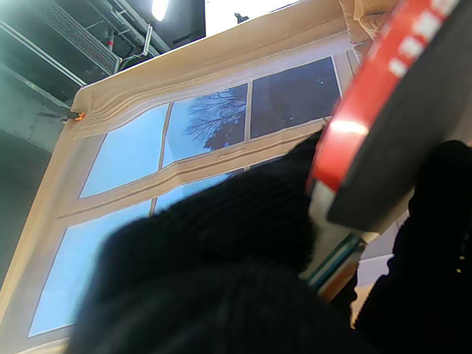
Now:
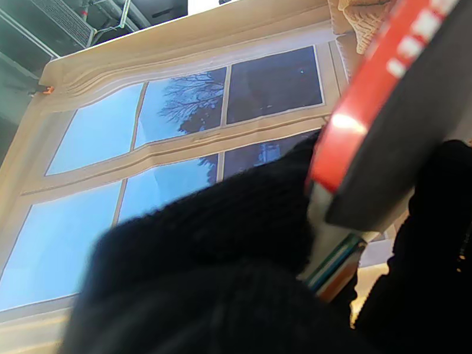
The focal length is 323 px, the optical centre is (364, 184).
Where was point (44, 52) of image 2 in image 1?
[74, 82]
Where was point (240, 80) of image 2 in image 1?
[262, 95]
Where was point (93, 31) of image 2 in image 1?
[118, 59]
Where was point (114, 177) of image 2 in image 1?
[144, 196]
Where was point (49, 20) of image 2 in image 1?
[79, 52]
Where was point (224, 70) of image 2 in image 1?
[245, 86]
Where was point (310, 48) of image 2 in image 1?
[328, 59]
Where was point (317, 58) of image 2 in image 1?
[336, 68]
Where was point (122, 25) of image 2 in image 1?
[145, 52]
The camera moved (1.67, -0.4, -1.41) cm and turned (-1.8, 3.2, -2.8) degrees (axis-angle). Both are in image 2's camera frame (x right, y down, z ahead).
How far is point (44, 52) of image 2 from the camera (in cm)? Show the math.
Match in image 1: (74, 82)
Lens distortion: too large to triangulate
Depth ≈ 233.7 cm
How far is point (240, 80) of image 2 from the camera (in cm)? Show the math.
Match in image 1: (262, 95)
Lens distortion: small
Corrected for the turn = (262, 95) rotated by (1.8, -3.2, 2.8) degrees = (246, 77)
Disparity in x = 246 - 240 = 6 px, too small to triangulate
Depth ≈ 76.4 cm
